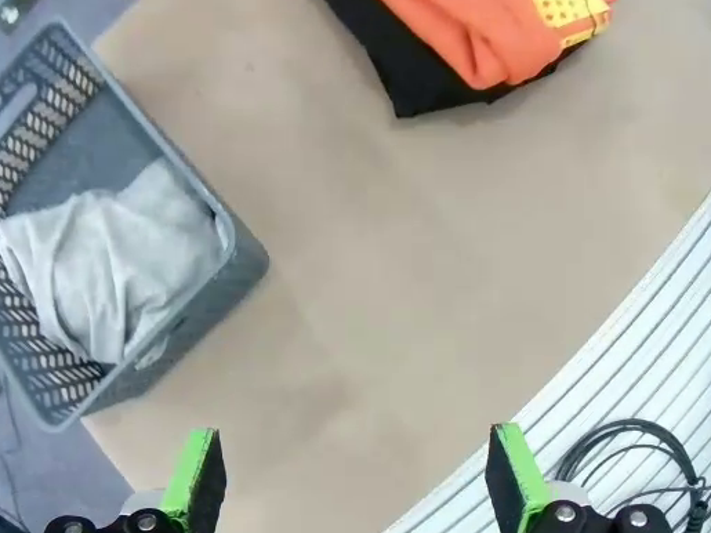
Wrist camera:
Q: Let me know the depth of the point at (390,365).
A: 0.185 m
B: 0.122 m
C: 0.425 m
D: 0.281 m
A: C: 0.425 m
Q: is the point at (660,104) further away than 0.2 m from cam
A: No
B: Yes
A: B: Yes
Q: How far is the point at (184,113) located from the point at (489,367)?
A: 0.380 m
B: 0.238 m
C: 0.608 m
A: A: 0.380 m
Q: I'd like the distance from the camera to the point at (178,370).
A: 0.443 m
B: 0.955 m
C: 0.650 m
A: A: 0.443 m
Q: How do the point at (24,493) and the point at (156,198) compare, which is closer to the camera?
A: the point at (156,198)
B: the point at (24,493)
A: A: the point at (156,198)
